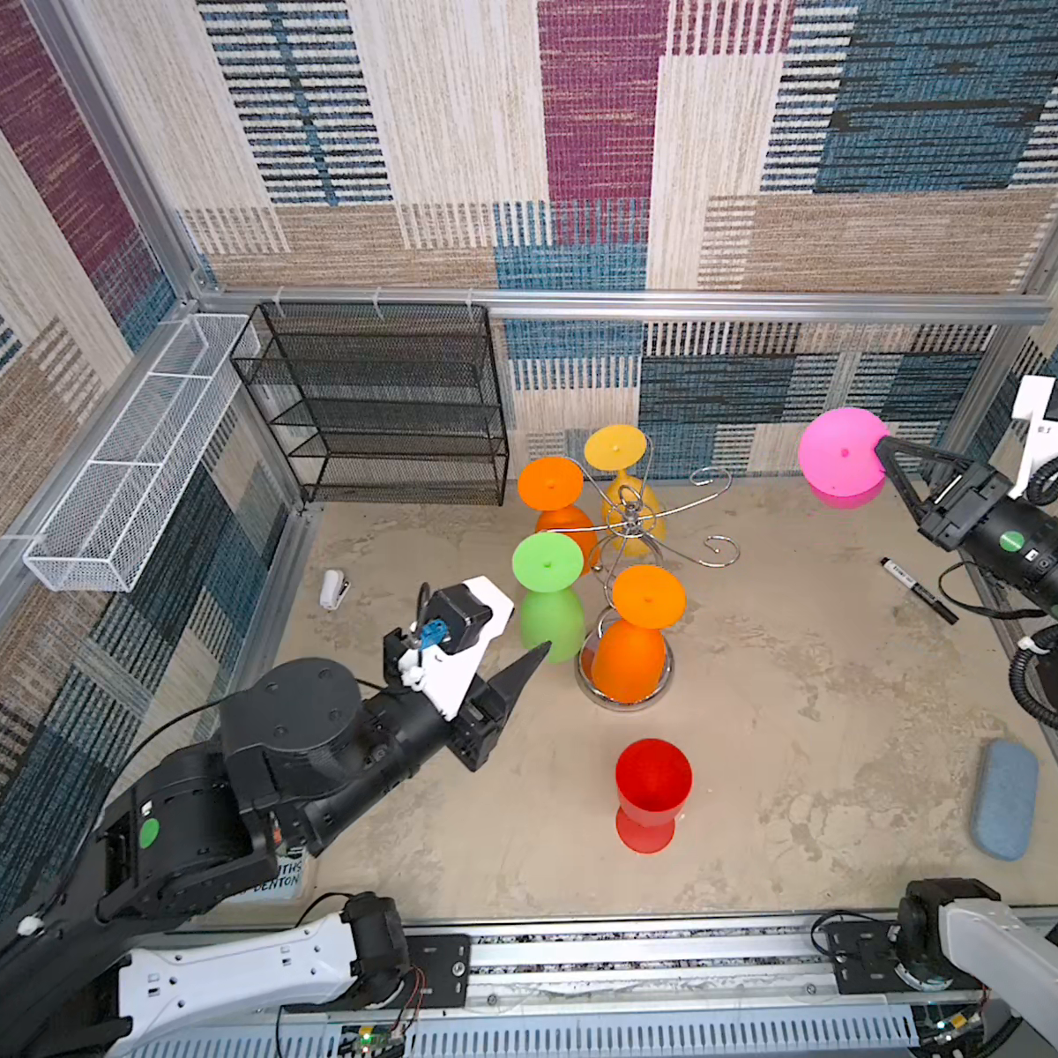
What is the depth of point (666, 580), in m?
0.689
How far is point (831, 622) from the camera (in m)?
1.053
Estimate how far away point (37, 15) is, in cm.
68.7
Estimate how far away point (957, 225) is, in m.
0.917
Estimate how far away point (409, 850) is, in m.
0.838
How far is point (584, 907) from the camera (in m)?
0.794
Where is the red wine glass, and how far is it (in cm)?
(654, 777), 76.0 cm
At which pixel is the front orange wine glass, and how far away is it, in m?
(629, 663), 0.730 m
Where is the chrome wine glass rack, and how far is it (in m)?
(651, 702), 0.960 m
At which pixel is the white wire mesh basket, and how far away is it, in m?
(107, 526), 0.720 m
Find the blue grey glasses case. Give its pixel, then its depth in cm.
(1005, 793), 84.4 cm
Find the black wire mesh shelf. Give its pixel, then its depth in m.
(370, 403), 1.126 m
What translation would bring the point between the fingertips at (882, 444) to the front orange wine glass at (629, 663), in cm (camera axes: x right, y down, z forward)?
-20.6, 21.3, 16.5
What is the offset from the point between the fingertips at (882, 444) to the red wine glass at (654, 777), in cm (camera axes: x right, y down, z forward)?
-17.5, 34.7, 19.5
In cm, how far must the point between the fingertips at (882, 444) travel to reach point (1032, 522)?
12.7
